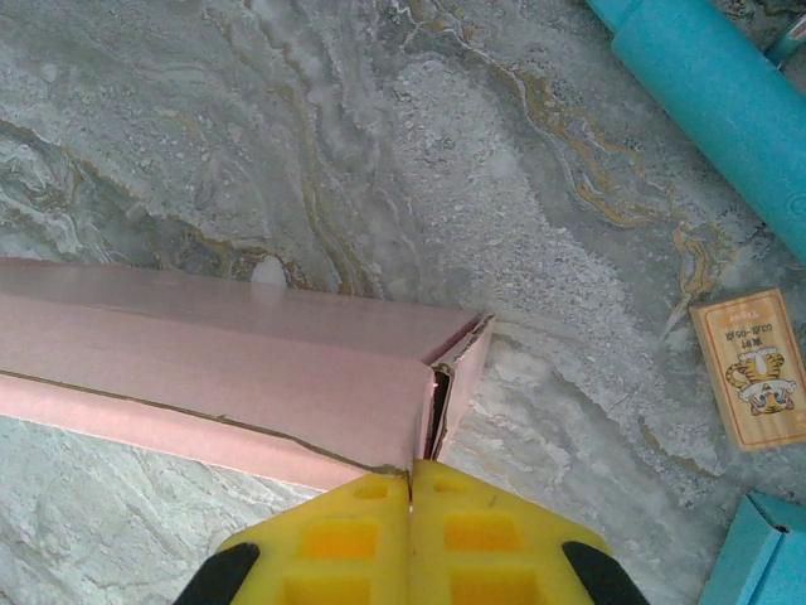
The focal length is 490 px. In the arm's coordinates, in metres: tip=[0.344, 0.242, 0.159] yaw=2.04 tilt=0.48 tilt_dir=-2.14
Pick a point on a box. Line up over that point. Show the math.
Box: pixel (760, 564)
Spot straight below the gripper: (485, 371)
Gap right in the image ≈ 0.102 m
Gap up in the image ≈ -0.066 m
Image right, in the arm's axes = (cos(yaw), sin(yaw)) = (cos(2.04), sin(2.04)) = (-0.452, 0.892)
Image up, in the arm's axes = (-sin(yaw), cos(yaw)) = (-0.892, -0.452)
Move = gap right * image right + gap up * image up = 0.102 * (-0.452, 0.892) + (-0.066) * (-0.892, -0.452) = (0.013, 0.121) m
Target = tip + move = (0.344, 0.242) + (0.013, 0.121) = (0.357, 0.363) m
Length of the move = sqrt(0.013^2 + 0.121^2) = 0.122 m
Lined up before moving (within 0.02 m)? 0.122 >= 0.02, so no
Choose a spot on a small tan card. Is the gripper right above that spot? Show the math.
Small tan card: pixel (748, 343)
Spot straight below the gripper: (485, 371)
Gap right in the image ≈ 0.102 m
Gap up in the image ≈ 0.014 m
Image right, in the arm's axes = (cos(yaw), sin(yaw)) = (cos(2.04), sin(2.04)) = (-0.452, 0.892)
Image up, in the arm's axes = (-sin(yaw), cos(yaw)) = (-0.892, -0.452)
Move = gap right * image right + gap up * image up = 0.102 * (-0.452, 0.892) + 0.014 * (-0.892, -0.452) = (-0.059, 0.085) m
Target = tip + move = (0.344, 0.242) + (-0.059, 0.085) = (0.285, 0.327) m
Length of the move = sqrt((-0.059)^2 + 0.085^2) = 0.103 m
Lined up (within 0.02 m)? 0.103 >= 0.02, so no
